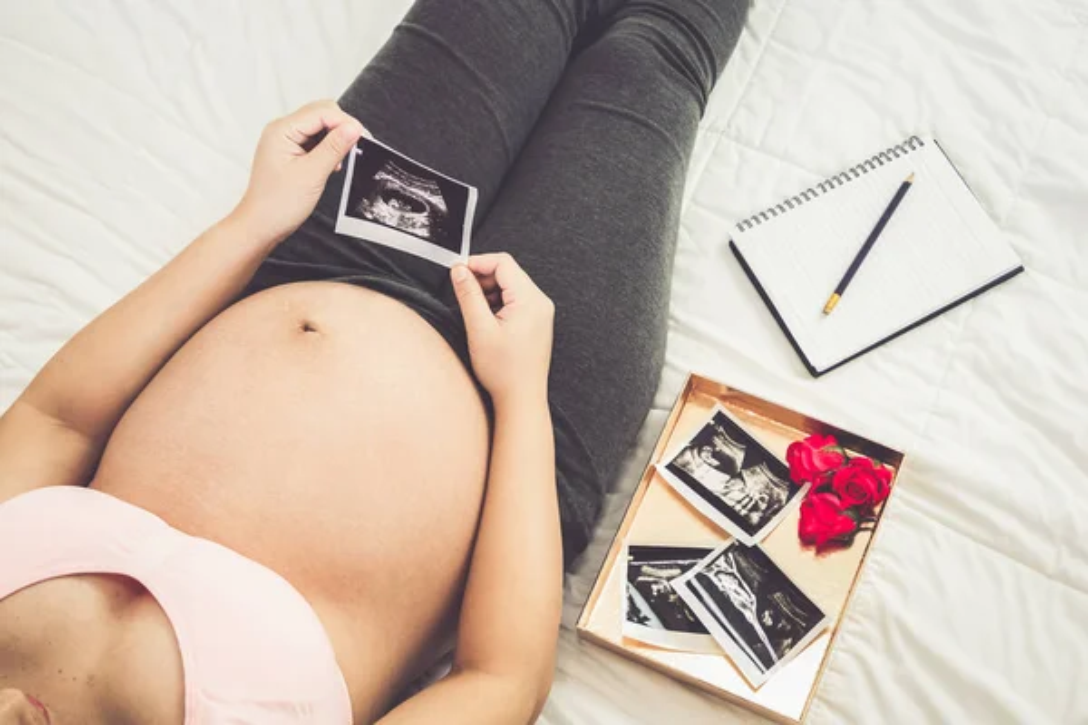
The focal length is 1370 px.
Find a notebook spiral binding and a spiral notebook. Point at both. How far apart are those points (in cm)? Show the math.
Notebook spiral binding: pixel (833, 182), depth ~ 139.7 cm
Spiral notebook: pixel (893, 270), depth ~ 135.1 cm
Offset in the image plane ~ 10.6 cm
Depth offset = 139.7 - 135.1 = 4.6 cm
Straight-line distance = sqrt(offset in the image plane**2 + depth offset**2) = sqrt(10.6**2 + 4.6**2) = 11.6 cm
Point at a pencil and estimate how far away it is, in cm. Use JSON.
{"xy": [867, 245], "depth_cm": 135.4}
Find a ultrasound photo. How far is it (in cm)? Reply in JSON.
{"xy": [751, 609], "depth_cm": 120.0}
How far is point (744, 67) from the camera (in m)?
1.482
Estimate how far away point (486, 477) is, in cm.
116.6
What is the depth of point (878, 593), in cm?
121.5
